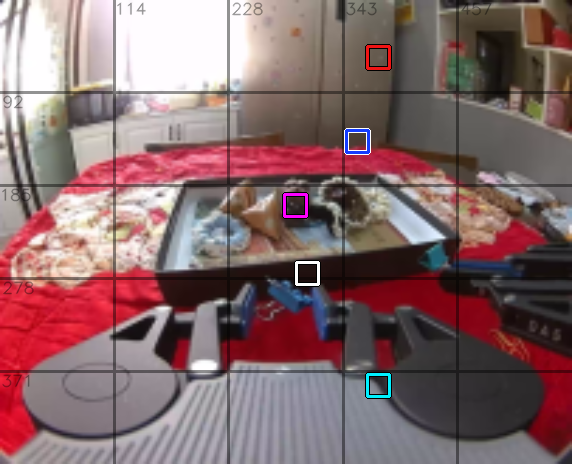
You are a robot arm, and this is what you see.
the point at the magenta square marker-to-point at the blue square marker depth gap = 123.1 cm
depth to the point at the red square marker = 130.7 cm
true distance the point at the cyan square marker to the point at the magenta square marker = 27.8 cm
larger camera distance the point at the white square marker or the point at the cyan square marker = the point at the white square marker
